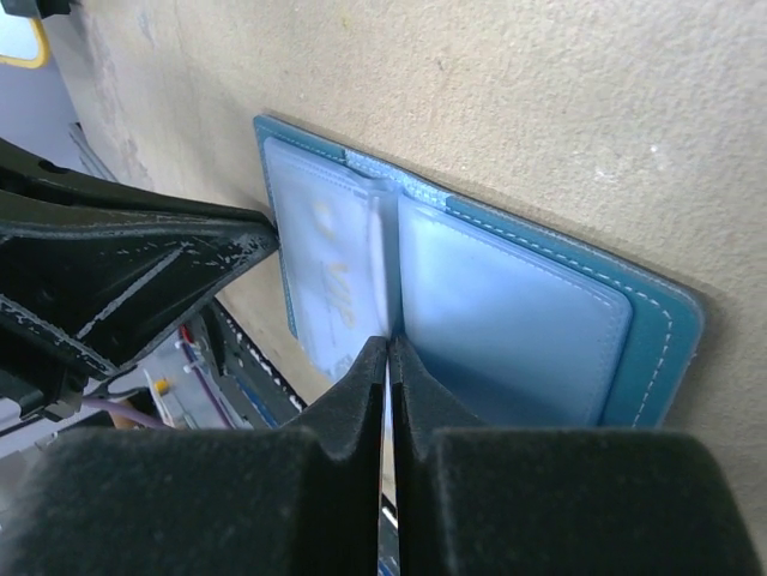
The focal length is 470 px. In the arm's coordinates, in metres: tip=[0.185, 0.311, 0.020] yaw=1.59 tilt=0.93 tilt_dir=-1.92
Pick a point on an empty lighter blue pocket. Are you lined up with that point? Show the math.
Empty lighter blue pocket: pixel (515, 325)
Spot straight below the gripper: (412, 331)
Error right in the image ≈ 0.042 m
Error up in the image ≈ 0.030 m
Image right, in the arm's axes = (cos(yaw), sin(yaw)) = (cos(1.59), sin(1.59)) = (-0.019, 1.000)
Image up, in the arm's axes = (-sin(yaw), cos(yaw)) = (-1.000, -0.019)
Move = error right × image right + error up × image up = 0.042 × (-0.019, 1.000) + 0.030 × (-1.000, -0.019) = (-0.031, 0.041) m
New position = tip + move = (0.185, 0.311) + (-0.031, 0.041) = (0.154, 0.352) m
Length of the move = √((-0.031)² + 0.041²) = 0.051 m
Lined up (within 0.02 m)? 0.051 ≥ 0.02, so no
